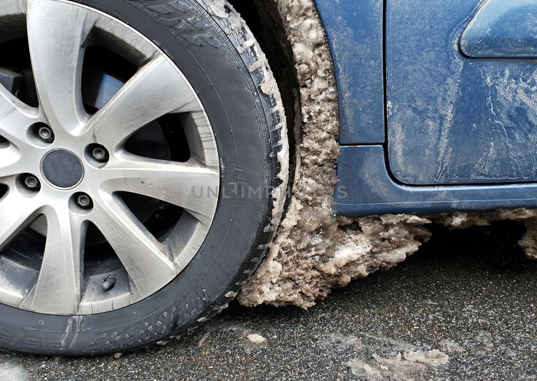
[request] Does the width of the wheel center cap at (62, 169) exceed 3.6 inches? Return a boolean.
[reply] False
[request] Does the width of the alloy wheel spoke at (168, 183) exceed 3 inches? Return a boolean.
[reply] False
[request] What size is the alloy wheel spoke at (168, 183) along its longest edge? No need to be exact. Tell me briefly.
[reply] Estimated 6 inches.
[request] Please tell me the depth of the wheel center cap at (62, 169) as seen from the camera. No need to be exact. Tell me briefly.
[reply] Estimated at 28 inches.
